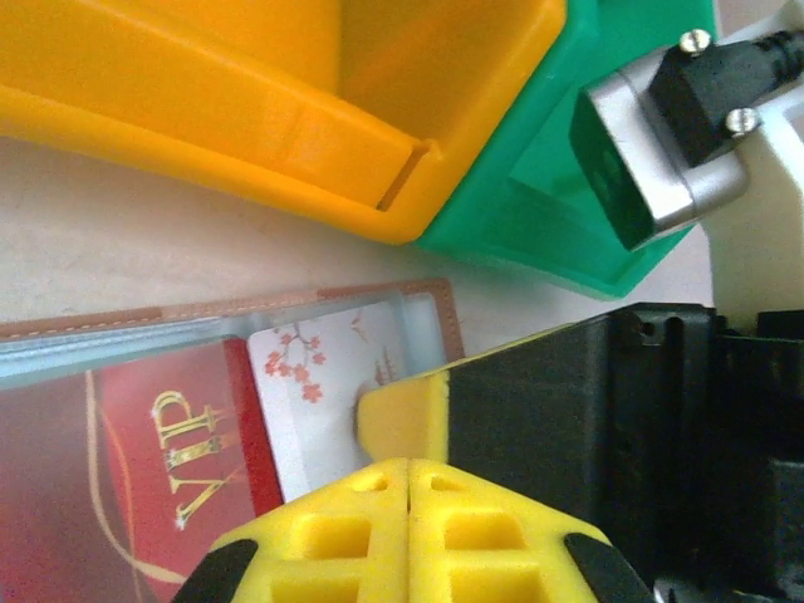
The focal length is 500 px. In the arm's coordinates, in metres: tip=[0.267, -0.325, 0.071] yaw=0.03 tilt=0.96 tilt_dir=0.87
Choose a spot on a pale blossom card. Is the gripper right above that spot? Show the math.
Pale blossom card: at (314, 363)
Going straight down, the gripper lands at: (292, 466)
Error right in the picture ~ 0.007 m
Error up in the picture ~ 0.027 m
Picture right, in the arm's axes = (cos(yaw), sin(yaw)) = (cos(0.03), sin(0.03)) = (1.000, 0.030)
Picture up, in the arm's axes = (-sin(yaw), cos(yaw)) = (-0.030, 1.000)
Move = error right * picture right + error up * picture up = 0.007 * (1.000, 0.030) + 0.027 * (-0.030, 1.000) = (0.006, 0.027) m
Target = tip + move = (0.267, -0.325) + (0.006, 0.027) = (0.273, -0.298) m
Distance to move = sqrt(0.006**2 + 0.027**2) = 0.028 m
Lined up (within 0.02 m)? 0.028 >= 0.02, so no
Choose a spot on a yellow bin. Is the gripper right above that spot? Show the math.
Yellow bin: at (344, 113)
Going straight down, the gripper lands at: (292, 466)
Error right in the picture ~ -0.011 m, ignoring height (the point only appears right of the landing spot because of the viewpoint)
Error up in the picture ~ 0.077 m
Picture right, in the arm's axes = (cos(yaw), sin(yaw)) = (cos(0.03), sin(0.03)) = (1.000, 0.030)
Picture up, in the arm's axes = (-sin(yaw), cos(yaw)) = (-0.030, 1.000)
Move = error right * picture right + error up * picture up = -0.011 * (1.000, 0.030) + 0.077 * (-0.030, 1.000) = (-0.013, 0.077) m
Target = tip + move = (0.267, -0.325) + (-0.013, 0.077) = (0.254, -0.248) m
Distance to move = sqrt((-0.013)**2 + 0.077**2) = 0.078 m
Lined up (within 0.02 m)? 0.078 >= 0.02, so no
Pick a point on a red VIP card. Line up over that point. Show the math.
Red VIP card: at (148, 449)
Going straight down, the gripper lands at: (292, 466)
Error right in the picture ~ -0.035 m
Error up in the picture ~ 0.007 m
Picture right, in the arm's axes = (cos(yaw), sin(yaw)) = (cos(0.03), sin(0.03)) = (1.000, 0.030)
Picture up, in the arm's axes = (-sin(yaw), cos(yaw)) = (-0.030, 1.000)
Move = error right * picture right + error up * picture up = -0.035 * (1.000, 0.030) + 0.007 * (-0.030, 1.000) = (-0.035, 0.006) m
Target = tip + move = (0.267, -0.325) + (-0.035, 0.006) = (0.232, -0.319) m
Distance to move = sqrt((-0.035)**2 + 0.006**2) = 0.036 m
Lined up before the move (within 0.02 m)? 0.036 >= 0.02, so no
